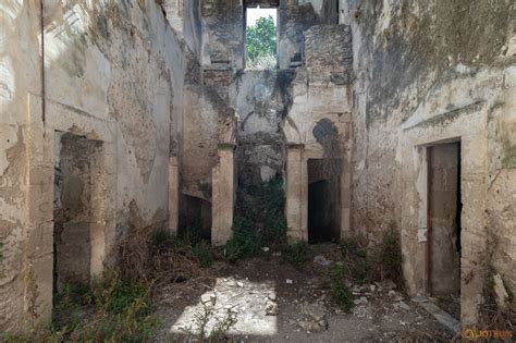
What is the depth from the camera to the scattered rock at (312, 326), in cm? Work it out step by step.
Edges: (298, 326), (327, 326)
Real span across the line of sight ~ 34.3 cm
Span in the image = 327 - 298 = 29 px
Focal length ~ 290 px
Depth = focal length * real span / span in the image = 290 * 34.3 / 29 = 343.0 cm
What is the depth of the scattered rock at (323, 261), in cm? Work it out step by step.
Edges: (314, 257), (330, 265)
Real span across the line of sight ~ 36.2 cm
Span in the image = sqrt((330 - 314)**2 + (265 - 257)**2) = 18 px
Depth = focal length * real span / span in the image = 290 * 36.2 / 18 = 583.2 cm
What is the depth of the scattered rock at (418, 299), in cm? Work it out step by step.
Edges: (411, 299), (428, 299)
Real span across the line of sight ~ 23.3 cm
Span in the image = 428 - 411 = 17 px
Depth = focal length * real span / span in the image = 290 * 23.3 / 17 = 397.5 cm
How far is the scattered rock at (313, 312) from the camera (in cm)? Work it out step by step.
Edges: (303, 311), (325, 311)
Real span across the line of sight ~ 28.5 cm
Span in the image = 325 - 303 = 22 px
Depth = focal length * real span / span in the image = 290 * 28.5 / 22 = 375.7 cm
